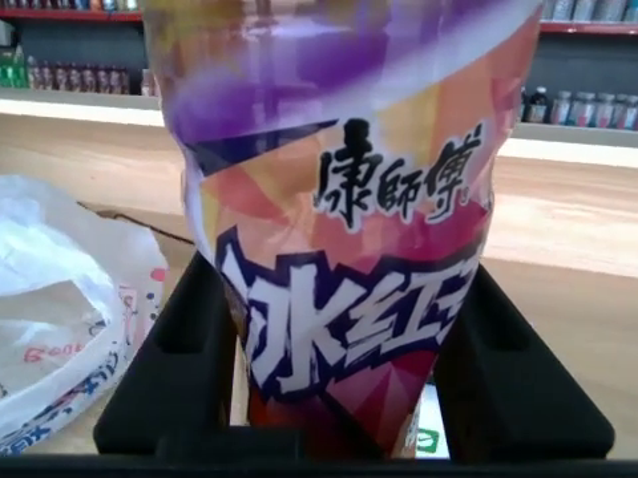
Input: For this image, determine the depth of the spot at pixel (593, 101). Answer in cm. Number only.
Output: 171.9
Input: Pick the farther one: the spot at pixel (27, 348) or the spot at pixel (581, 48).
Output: spot at pixel (581, 48)
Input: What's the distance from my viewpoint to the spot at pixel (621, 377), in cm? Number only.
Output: 34.7
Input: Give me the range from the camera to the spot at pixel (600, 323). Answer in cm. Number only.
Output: 41.4
